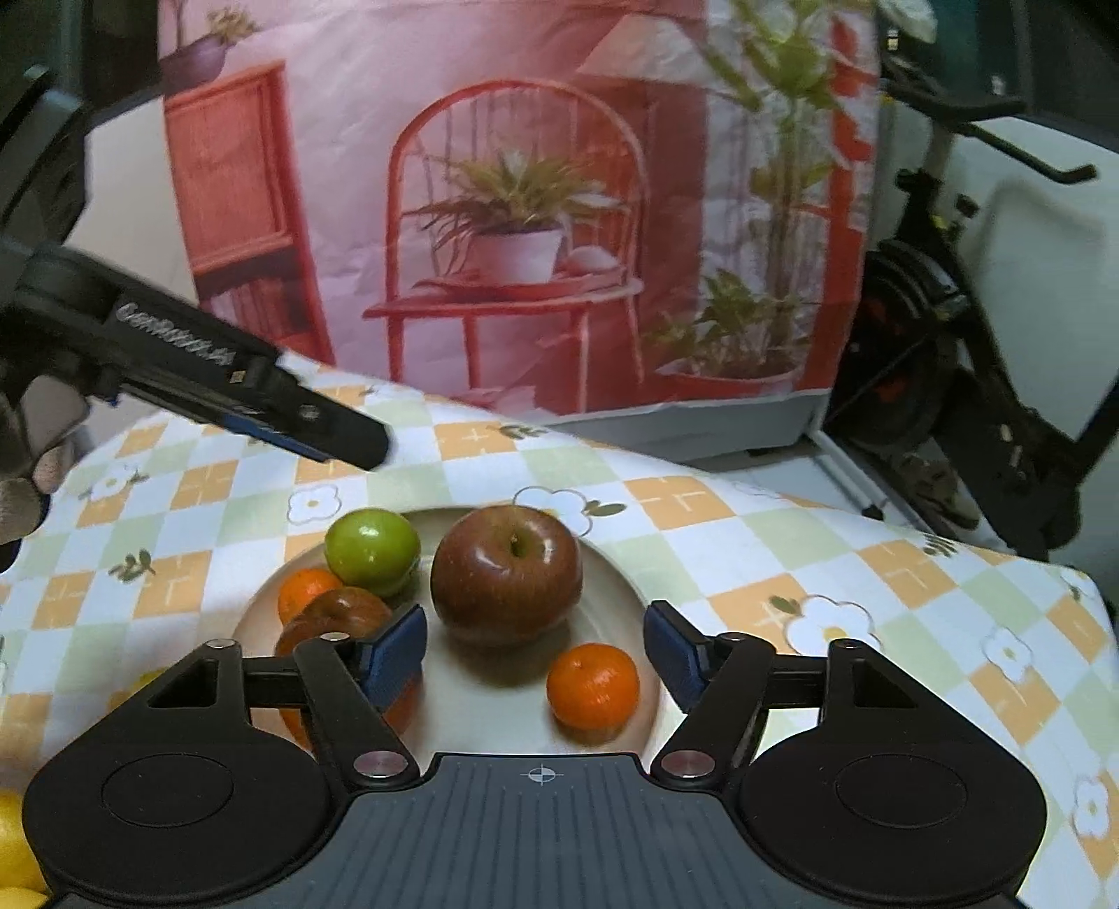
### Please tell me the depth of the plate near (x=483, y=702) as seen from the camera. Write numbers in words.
Eight inches

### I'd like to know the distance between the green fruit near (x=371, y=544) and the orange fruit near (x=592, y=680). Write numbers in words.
Five inches

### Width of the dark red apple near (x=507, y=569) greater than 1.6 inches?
Yes

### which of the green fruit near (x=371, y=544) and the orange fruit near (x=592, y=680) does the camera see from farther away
The green fruit

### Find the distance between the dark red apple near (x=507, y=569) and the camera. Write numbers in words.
Eight inches

